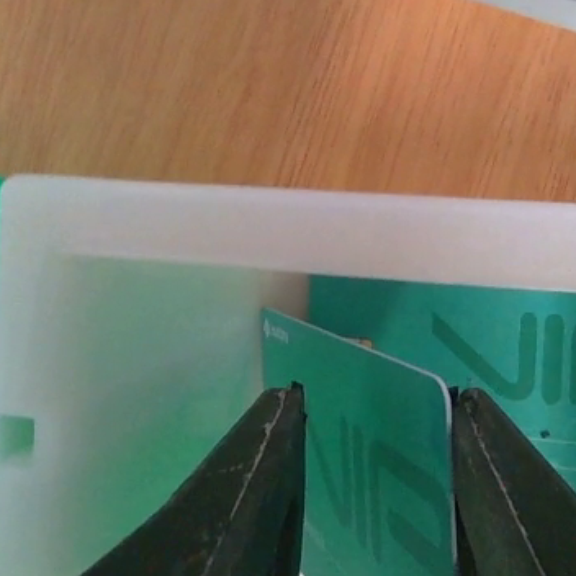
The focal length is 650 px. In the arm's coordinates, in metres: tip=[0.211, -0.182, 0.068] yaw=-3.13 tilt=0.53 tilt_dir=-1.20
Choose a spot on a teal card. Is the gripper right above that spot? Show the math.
Teal card: at (380, 503)
Spot straight below the gripper: (381, 412)
Gap right in the picture ≈ -0.001 m
Gap up in the picture ≈ -0.015 m
Picture right, in the arm's axes = (cos(yaw), sin(yaw)) = (cos(-3.13), sin(-3.13)) = (-1.000, -0.012)
Picture up, in the arm's axes = (-sin(yaw), cos(yaw)) = (0.012, -1.000)
Move = gap right · picture right + gap up · picture up = -0.001 · (-1.000, -0.012) + (-0.015) · (0.012, -1.000) = (0.001, 0.015) m
New position = tip + move = (0.211, -0.182) + (0.001, 0.015) = (0.212, -0.167) m
Distance to move = √(0.001² + 0.015²) = 0.015 m
Lined up (within 0.02 m)? 0.015 < 0.02, so yes
